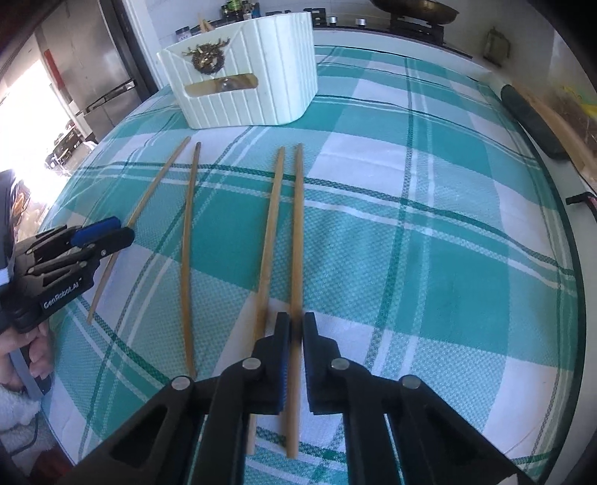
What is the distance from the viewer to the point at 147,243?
168mm

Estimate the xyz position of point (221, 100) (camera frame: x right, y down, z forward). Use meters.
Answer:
(-0.081, -0.173, 0.199)

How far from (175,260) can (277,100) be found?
7.06 inches

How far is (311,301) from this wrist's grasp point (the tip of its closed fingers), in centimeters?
1.4

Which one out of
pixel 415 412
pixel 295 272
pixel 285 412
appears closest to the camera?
pixel 415 412

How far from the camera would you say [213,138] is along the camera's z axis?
0.742ft

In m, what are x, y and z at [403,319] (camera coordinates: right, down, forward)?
(0.063, 0.036, 0.119)

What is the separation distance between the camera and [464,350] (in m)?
0.102

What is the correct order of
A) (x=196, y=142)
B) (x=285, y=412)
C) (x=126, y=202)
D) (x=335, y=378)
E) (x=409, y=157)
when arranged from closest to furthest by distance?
(x=335, y=378) < (x=285, y=412) < (x=409, y=157) < (x=126, y=202) < (x=196, y=142)

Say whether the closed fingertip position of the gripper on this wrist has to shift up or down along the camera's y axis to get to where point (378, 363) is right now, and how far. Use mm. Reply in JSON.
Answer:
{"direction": "down", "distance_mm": 21}

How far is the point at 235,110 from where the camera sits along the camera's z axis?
0.209 metres

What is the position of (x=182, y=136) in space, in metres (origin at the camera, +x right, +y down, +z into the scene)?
(-0.147, -0.159, 0.244)

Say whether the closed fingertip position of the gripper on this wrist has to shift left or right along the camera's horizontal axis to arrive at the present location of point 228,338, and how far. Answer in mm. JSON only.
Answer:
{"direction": "left", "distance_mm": 40}

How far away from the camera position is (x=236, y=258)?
150 millimetres

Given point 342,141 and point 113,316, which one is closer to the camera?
point 113,316

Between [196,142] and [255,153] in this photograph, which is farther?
[196,142]

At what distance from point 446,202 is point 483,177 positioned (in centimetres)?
7.5

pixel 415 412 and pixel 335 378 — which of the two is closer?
pixel 415 412

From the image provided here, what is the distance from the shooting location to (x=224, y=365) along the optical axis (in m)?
0.119

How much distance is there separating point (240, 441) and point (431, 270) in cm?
13.9

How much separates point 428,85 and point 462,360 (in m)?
0.424

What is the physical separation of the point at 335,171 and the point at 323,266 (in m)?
0.086

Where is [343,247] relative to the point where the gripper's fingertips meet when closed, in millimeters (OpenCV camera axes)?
(30, -43, 15)

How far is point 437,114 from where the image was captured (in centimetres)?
21.4

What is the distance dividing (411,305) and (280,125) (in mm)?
217

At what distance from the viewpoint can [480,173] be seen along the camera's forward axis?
0.161 meters

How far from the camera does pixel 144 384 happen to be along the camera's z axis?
11.4cm
